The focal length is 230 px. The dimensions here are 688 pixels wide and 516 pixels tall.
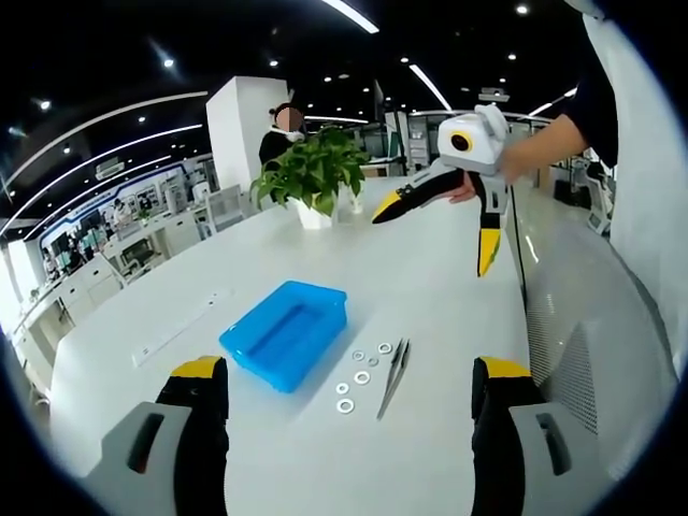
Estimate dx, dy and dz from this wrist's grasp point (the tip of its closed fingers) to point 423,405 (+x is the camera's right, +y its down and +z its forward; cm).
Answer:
(7.7, 10.0, 8.3)

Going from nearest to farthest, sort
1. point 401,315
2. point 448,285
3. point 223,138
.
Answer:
1. point 401,315
2. point 448,285
3. point 223,138

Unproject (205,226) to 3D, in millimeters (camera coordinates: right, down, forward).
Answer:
(-1681, -389, 2287)

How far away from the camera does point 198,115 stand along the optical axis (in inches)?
122.46

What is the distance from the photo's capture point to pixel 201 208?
84.70 inches

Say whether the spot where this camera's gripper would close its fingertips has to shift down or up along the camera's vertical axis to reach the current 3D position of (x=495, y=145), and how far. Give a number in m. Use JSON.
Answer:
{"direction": "up", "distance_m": 0.185}

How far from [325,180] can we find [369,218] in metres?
0.23

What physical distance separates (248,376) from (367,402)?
0.16 meters

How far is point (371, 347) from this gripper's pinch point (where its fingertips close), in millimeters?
189

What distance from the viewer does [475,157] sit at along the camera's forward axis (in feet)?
0.68

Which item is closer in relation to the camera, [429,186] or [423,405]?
[423,405]

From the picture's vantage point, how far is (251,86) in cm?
234.1

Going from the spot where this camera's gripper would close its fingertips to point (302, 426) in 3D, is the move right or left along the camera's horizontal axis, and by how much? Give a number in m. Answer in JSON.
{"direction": "left", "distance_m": 0.053}

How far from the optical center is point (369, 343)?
29.9cm

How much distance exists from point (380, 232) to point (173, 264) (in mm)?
794

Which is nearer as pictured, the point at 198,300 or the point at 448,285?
the point at 448,285

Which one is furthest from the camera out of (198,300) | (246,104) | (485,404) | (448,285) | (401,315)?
(246,104)

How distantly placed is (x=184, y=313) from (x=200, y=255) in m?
0.41

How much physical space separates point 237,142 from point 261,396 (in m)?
3.31

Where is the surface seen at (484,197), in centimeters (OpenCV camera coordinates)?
(15.8, -7.2, 22.2)

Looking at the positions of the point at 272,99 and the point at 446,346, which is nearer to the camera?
the point at 446,346

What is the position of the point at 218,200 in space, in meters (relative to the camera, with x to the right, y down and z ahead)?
(-1.441, -0.654, 2.177)

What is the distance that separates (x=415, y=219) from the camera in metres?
0.73

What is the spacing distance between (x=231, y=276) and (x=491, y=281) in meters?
0.60

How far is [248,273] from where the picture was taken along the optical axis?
54.5 cm

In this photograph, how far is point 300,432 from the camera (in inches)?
7.34

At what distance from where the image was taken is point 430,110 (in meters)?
4.60
